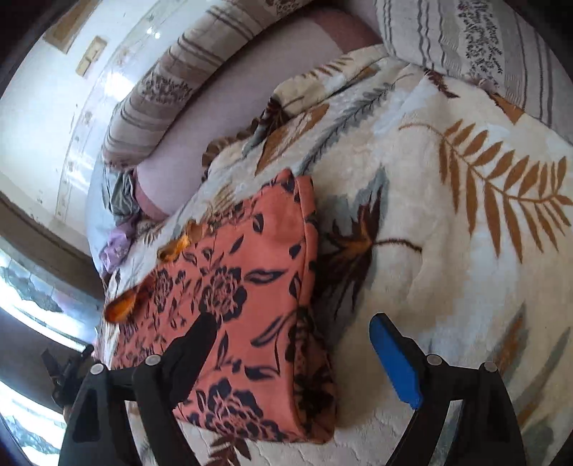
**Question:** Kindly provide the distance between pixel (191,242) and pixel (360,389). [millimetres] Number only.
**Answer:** 310

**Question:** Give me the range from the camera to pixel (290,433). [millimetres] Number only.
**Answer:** 89

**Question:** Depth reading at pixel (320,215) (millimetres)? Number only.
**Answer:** 201

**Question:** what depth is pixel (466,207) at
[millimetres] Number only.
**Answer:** 113

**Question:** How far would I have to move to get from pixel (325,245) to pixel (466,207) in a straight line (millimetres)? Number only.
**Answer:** 118

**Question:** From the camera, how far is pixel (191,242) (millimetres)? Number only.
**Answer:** 325

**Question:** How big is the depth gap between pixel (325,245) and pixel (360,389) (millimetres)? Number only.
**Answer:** 71

